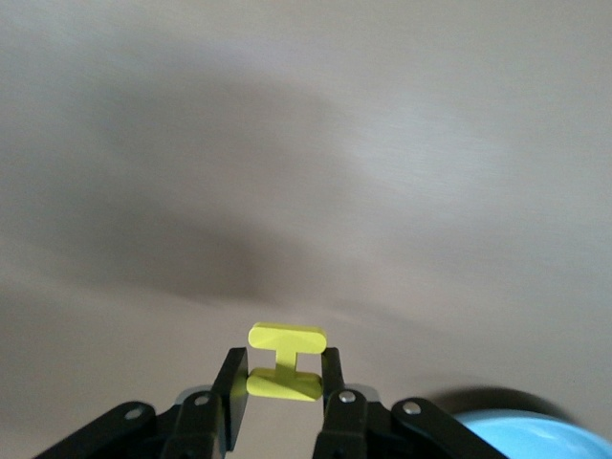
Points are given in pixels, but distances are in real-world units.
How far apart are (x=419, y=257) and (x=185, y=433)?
0.535ft

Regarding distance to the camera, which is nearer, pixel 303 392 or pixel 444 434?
pixel 444 434

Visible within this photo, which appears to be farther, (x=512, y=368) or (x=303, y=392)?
(x=512, y=368)

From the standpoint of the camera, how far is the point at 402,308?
9.00 inches

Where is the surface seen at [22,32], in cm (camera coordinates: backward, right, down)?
(-18.5, -14.3, -10.0)

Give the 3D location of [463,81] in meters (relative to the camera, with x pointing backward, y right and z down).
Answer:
(-0.194, 0.082, -0.079)

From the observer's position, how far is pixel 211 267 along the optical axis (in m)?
0.219

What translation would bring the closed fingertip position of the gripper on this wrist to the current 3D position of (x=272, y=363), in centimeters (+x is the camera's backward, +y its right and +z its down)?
(-6.8, -1.2, 2.3)

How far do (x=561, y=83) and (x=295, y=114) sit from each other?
0.143 metres

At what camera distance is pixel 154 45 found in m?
0.187

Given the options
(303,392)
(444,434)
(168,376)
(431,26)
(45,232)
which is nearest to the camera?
(444,434)

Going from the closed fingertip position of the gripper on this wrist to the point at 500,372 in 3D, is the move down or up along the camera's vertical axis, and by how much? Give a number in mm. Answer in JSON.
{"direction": "down", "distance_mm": 33}

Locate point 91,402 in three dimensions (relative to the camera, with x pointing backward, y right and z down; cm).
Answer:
(-24.2, -14.3, 11.3)

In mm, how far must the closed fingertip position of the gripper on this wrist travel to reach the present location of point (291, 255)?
71

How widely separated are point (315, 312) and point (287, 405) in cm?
7.1

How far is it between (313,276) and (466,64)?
143 millimetres

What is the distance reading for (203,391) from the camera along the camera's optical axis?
0.119m

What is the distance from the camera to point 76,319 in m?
0.226

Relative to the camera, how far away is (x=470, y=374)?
242 mm

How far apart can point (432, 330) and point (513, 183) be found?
0.101 m

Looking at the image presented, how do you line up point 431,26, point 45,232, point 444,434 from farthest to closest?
point 45,232
point 431,26
point 444,434

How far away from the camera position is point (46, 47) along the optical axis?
0.612 feet

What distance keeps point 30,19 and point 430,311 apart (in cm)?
26.9

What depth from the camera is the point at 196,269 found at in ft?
0.719

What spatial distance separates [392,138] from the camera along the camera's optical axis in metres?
0.201

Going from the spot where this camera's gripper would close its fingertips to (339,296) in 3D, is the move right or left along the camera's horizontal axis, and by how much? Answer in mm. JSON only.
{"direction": "right", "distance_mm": 30}
